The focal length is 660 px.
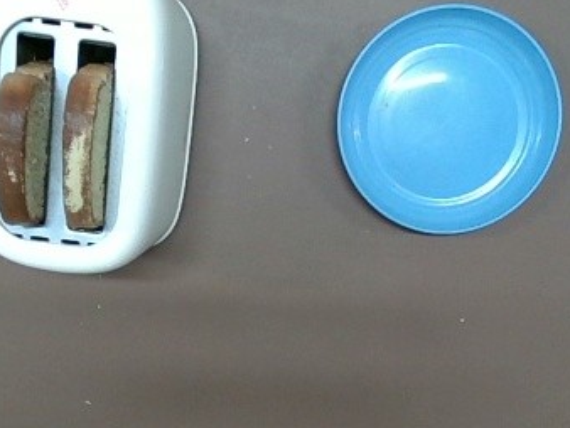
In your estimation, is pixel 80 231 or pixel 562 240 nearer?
pixel 80 231

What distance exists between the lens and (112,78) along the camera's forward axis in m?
0.446

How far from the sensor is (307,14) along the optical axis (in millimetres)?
596

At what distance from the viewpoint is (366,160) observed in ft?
1.968

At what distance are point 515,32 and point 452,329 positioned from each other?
275mm

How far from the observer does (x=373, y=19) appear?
23.52 inches

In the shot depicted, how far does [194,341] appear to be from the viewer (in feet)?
2.070

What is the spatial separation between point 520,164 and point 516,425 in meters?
0.263

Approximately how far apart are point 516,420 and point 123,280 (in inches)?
16.34

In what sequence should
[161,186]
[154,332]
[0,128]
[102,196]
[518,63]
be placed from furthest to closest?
[154,332], [518,63], [161,186], [102,196], [0,128]

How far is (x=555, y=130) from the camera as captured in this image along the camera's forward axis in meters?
0.587

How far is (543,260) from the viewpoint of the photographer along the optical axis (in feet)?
2.052

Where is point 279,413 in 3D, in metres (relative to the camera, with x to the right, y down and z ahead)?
(-0.006, 0.201, 0.641)

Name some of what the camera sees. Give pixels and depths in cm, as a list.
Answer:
- toaster (149, 115): 45.0 cm

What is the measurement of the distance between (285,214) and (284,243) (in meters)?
0.027

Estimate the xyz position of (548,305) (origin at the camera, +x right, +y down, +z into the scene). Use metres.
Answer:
(0.255, 0.090, 0.631)

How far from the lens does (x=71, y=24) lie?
44.2 cm

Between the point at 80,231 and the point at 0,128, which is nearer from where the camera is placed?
the point at 0,128
